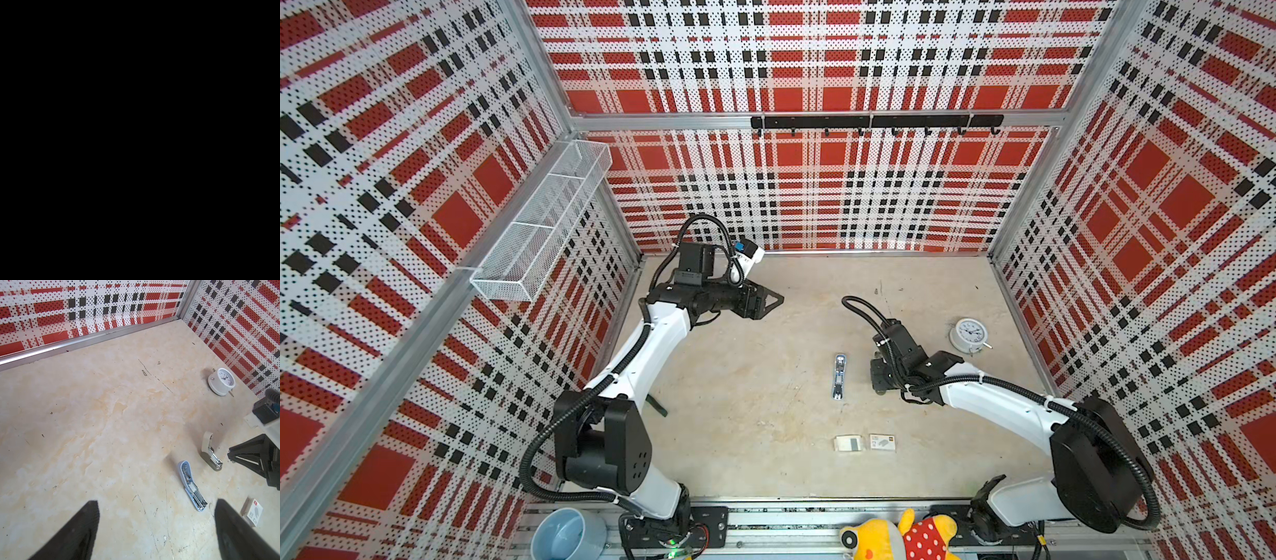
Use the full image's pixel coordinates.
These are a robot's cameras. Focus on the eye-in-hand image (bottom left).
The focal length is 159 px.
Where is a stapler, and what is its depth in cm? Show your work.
Location: (191, 487)
Edge pixels: (180, 461), (202, 510)
Size in pixels = √((202 - 180)² + (510 - 461)²) = 54 px
Real size ≈ 11.7 cm
Depth = focal length × real size / size in pixels = 159 × 11.7 / 54 = 34.4 cm
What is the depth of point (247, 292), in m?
0.58
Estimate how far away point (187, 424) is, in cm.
45.2
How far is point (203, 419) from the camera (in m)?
0.48
